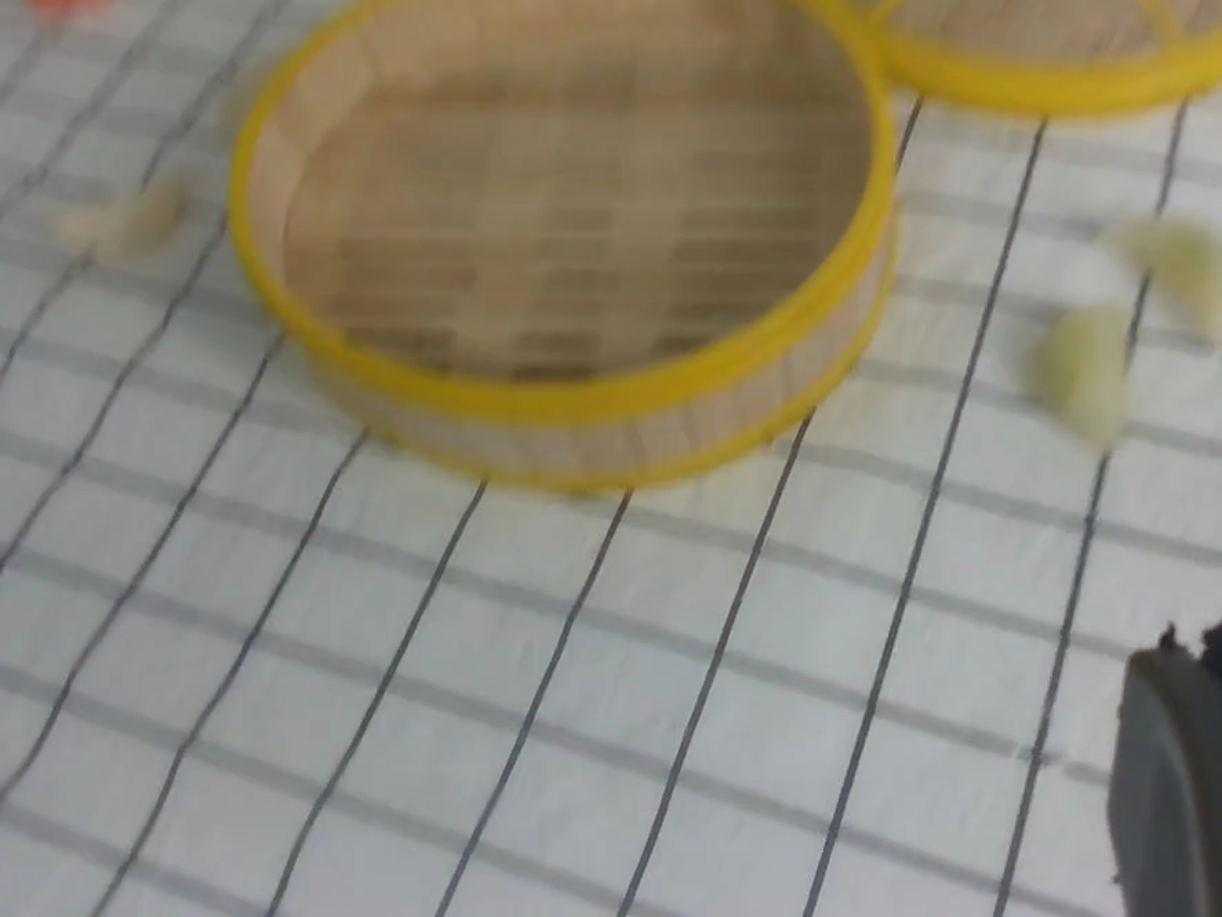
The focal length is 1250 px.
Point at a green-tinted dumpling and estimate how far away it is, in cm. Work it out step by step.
Location: (1086, 360)
Edge pixels: (1075, 308), (1075, 435)
Size in pixels = 435 − 308 = 127 px
Real size ≈ 4.2 cm
Depth = focal length × real size ÷ size in pixels = 1250 × 4.2 ÷ 127 = 41.3 cm
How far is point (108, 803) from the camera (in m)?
0.378
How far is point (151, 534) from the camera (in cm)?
42.3
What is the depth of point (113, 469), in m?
0.437
